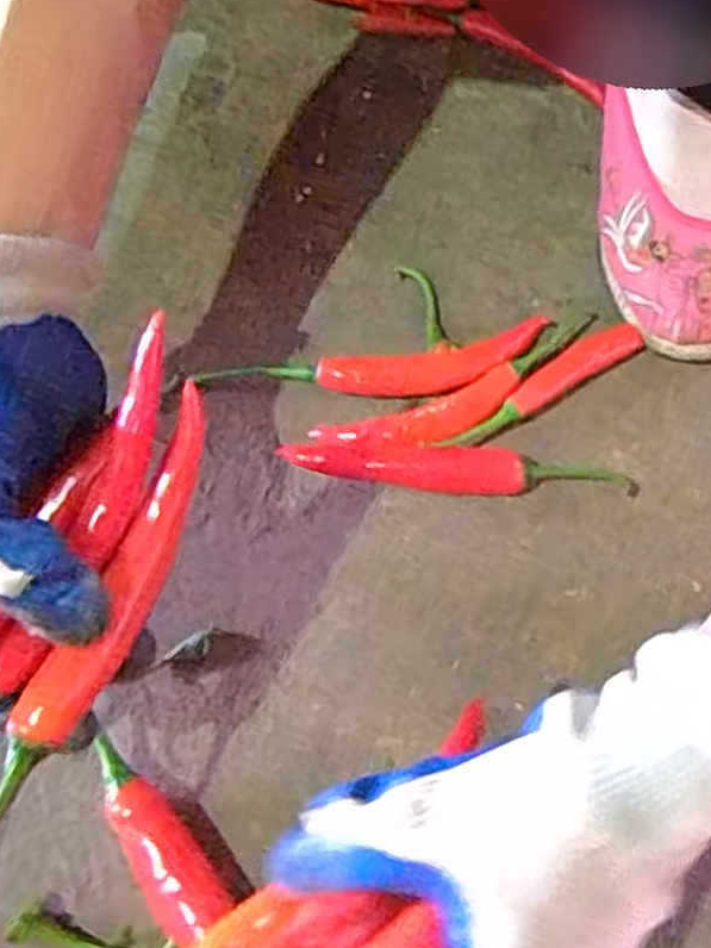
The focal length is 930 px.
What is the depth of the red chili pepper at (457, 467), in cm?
40.5
